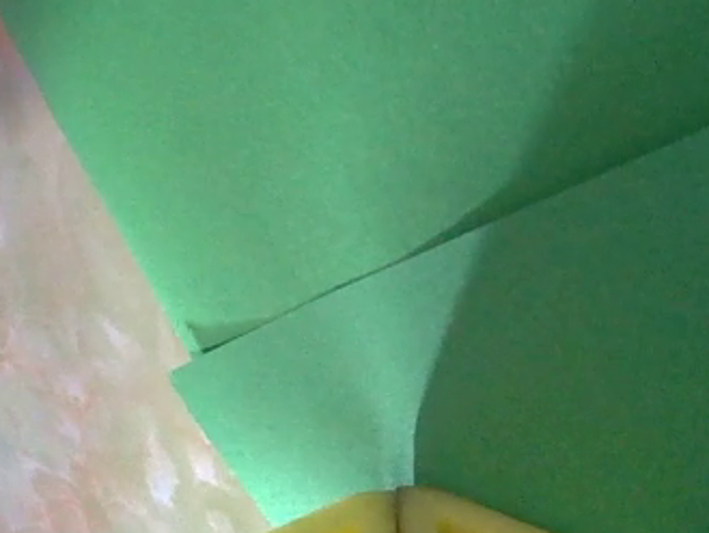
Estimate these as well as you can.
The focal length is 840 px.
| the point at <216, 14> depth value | 8.8 cm |
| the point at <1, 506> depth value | 20.4 cm |
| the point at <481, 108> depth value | 6.9 cm |
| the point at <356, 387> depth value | 9.4 cm |
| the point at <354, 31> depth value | 7.6 cm |
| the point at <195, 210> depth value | 10.4 cm |
